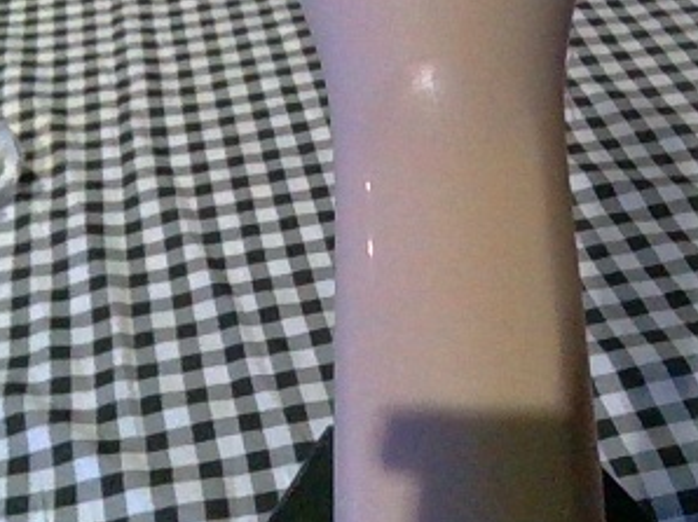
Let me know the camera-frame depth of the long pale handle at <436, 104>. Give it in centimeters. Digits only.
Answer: 8.5
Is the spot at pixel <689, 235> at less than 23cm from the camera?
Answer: no
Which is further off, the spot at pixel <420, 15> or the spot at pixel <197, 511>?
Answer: spot at pixel <197, 511>
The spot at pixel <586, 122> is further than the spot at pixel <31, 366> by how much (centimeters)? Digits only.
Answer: 9.6
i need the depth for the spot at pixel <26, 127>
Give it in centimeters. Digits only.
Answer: 59.5
